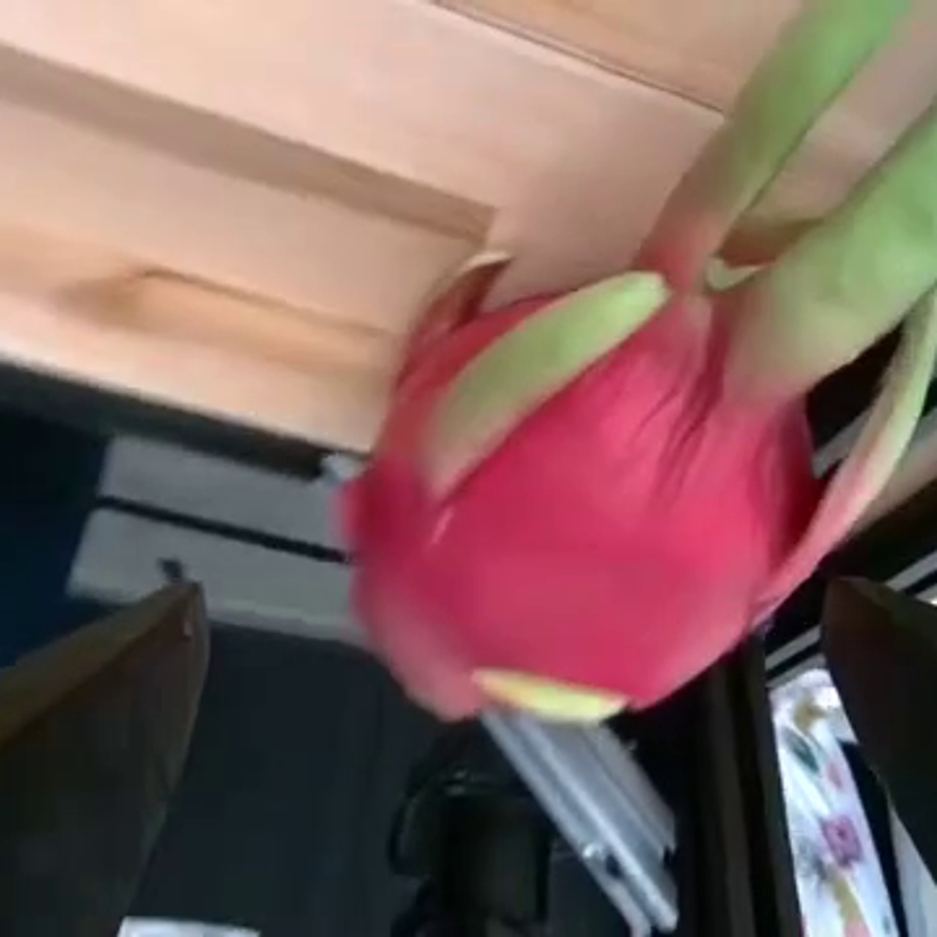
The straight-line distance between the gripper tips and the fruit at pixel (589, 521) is 0.051 m.
